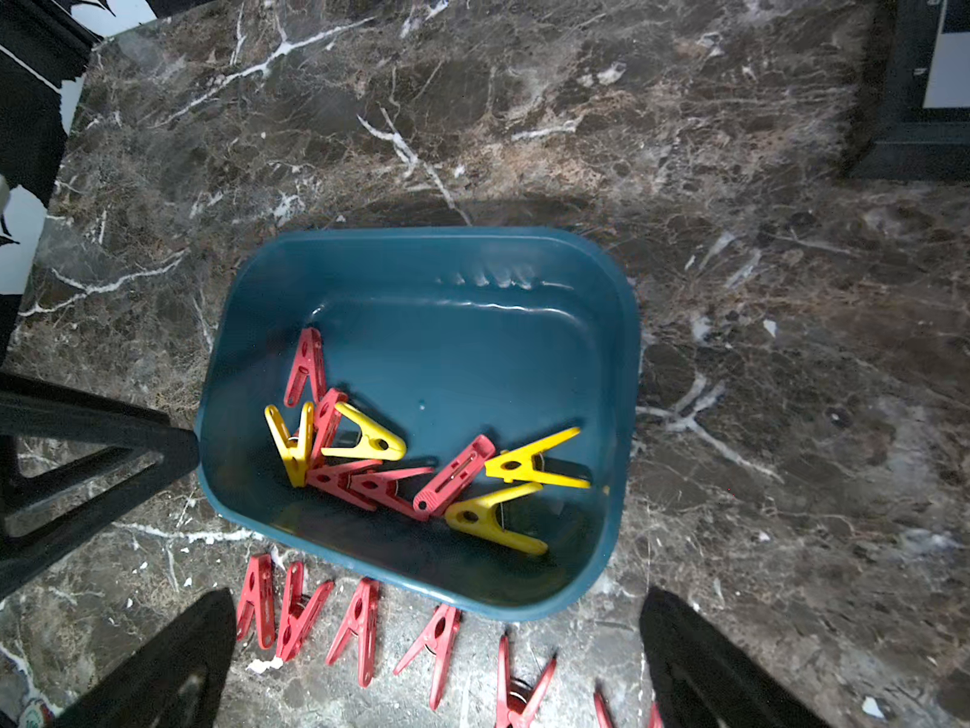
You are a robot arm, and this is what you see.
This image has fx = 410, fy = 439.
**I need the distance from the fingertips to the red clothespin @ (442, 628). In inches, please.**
6.6 inches

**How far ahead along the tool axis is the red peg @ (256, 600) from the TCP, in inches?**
4.9 inches

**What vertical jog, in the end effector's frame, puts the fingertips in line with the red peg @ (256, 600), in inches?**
6.6 inches down

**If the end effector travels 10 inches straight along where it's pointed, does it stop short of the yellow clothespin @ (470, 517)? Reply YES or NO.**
NO

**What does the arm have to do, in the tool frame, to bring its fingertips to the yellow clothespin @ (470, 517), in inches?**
0.8 inches right; 3.5 inches down; 4.6 inches forward

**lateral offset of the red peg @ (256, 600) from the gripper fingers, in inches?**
4.9 inches left

